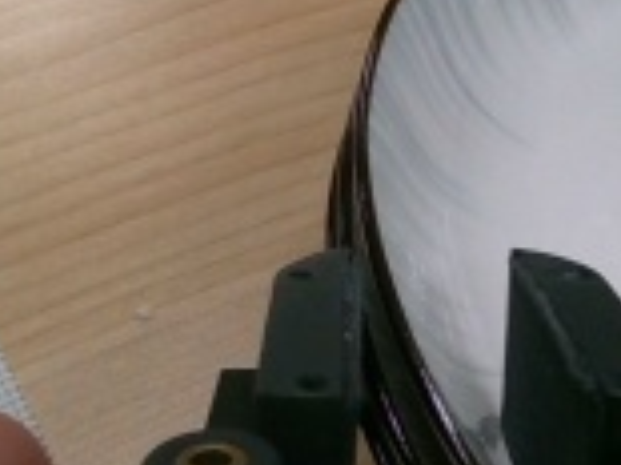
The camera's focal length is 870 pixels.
[INFO] depth reading for the spot at (522, 42): 0.162 m
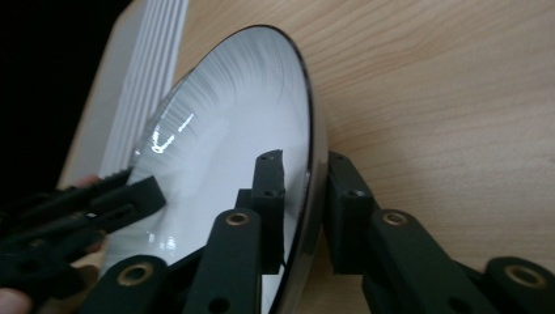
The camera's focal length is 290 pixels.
[INFO] depth reading for the spot at (410, 131): 0.133 m
